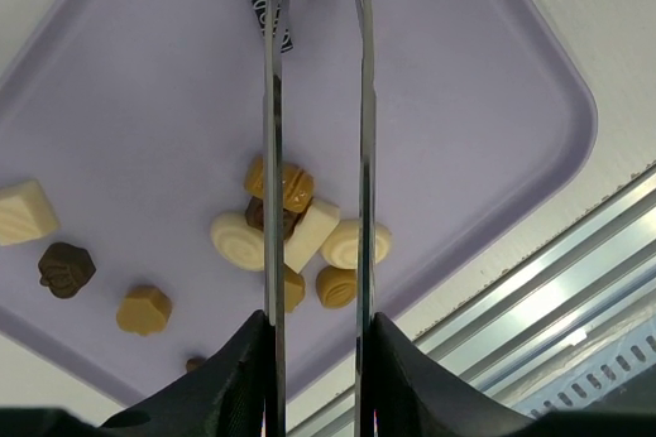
gripper opening for the tan chocolate at (144,311):
2.6 cm.
the tan chocolate at (144,311) / the cream cube at (18,215) distance:
7.6 cm.
the cream cube at (18,215) camera range:
23.6 cm.
